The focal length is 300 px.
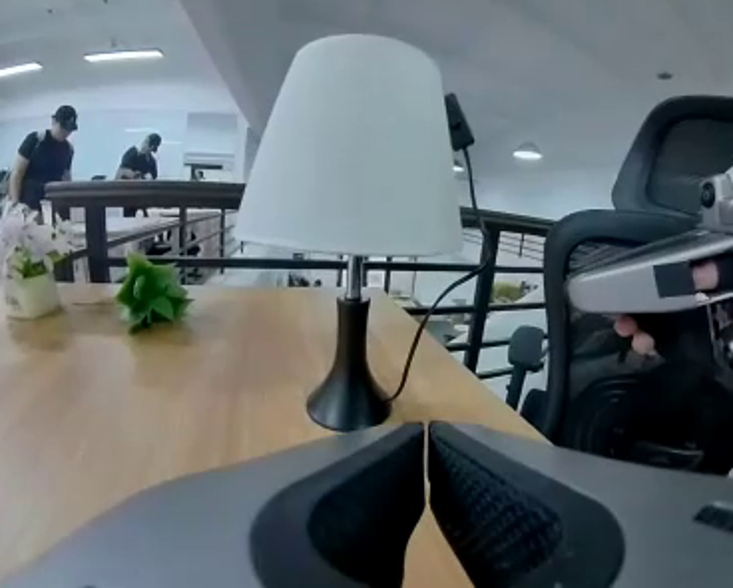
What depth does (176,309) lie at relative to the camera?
0.572 metres

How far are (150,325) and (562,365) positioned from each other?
2.443 feet

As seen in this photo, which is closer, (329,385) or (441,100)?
(441,100)

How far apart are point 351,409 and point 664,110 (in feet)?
1.787

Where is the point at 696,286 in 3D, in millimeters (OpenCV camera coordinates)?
(184, -2, 109)

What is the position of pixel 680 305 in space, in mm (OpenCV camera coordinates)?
(176, 10, 116)

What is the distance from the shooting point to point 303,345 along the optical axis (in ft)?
1.718

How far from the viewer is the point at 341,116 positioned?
205 mm

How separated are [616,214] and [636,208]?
0.040m

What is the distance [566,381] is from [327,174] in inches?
19.85

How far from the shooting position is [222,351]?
1.566 feet

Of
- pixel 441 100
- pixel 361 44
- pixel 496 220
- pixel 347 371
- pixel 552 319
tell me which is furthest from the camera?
pixel 496 220

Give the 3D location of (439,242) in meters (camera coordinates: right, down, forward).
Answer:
(0.058, -0.042, 0.233)

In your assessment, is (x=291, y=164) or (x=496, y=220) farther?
(x=496, y=220)

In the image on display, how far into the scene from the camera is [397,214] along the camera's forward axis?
0.708 feet

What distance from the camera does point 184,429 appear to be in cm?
30.6

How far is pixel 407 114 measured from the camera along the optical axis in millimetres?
217

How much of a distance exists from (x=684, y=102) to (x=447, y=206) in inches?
13.90

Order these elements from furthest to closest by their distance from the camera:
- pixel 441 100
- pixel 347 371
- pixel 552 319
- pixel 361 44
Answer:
1. pixel 552 319
2. pixel 347 371
3. pixel 441 100
4. pixel 361 44

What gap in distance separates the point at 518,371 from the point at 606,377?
341mm

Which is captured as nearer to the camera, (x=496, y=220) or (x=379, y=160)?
(x=379, y=160)

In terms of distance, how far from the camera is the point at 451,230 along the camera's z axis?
246mm

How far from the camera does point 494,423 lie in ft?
1.097
